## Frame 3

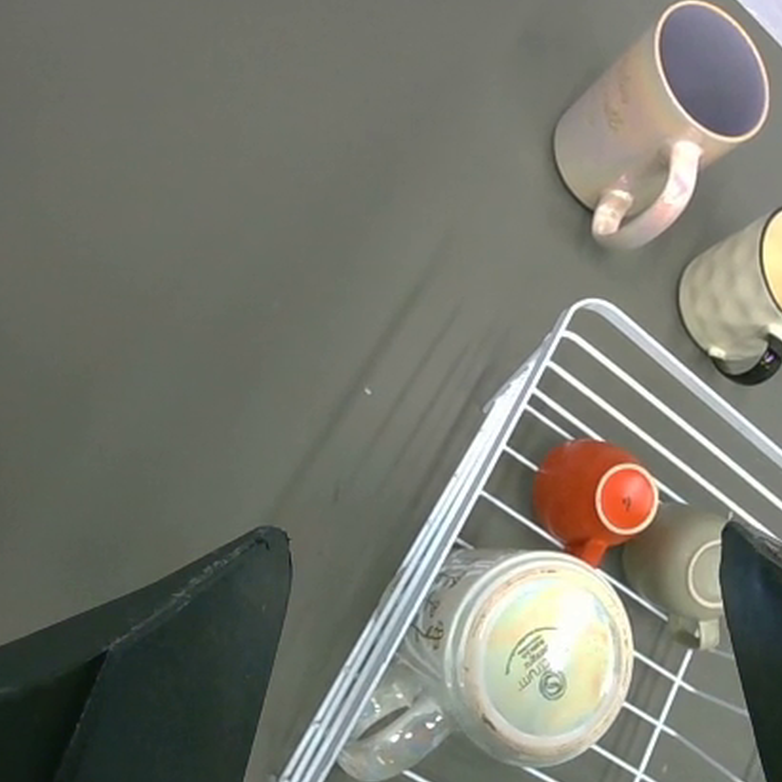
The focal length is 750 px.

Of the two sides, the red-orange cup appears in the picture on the right.
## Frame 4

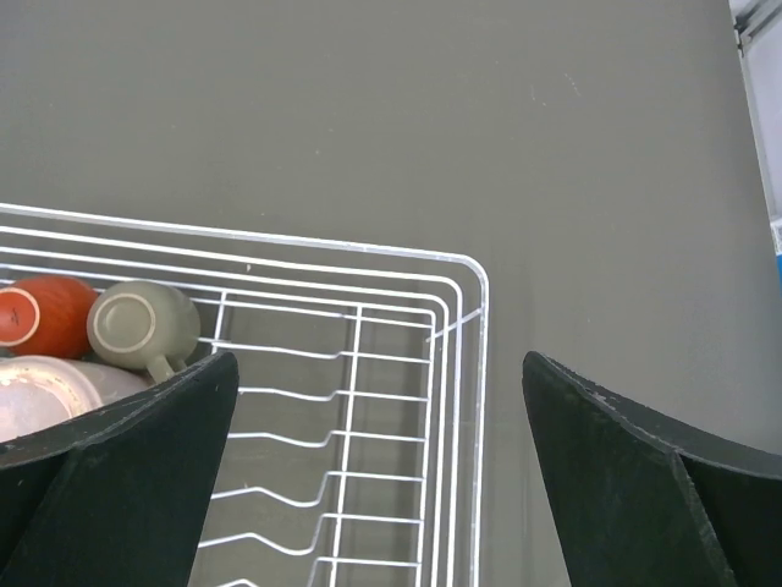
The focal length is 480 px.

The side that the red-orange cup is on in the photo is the left.
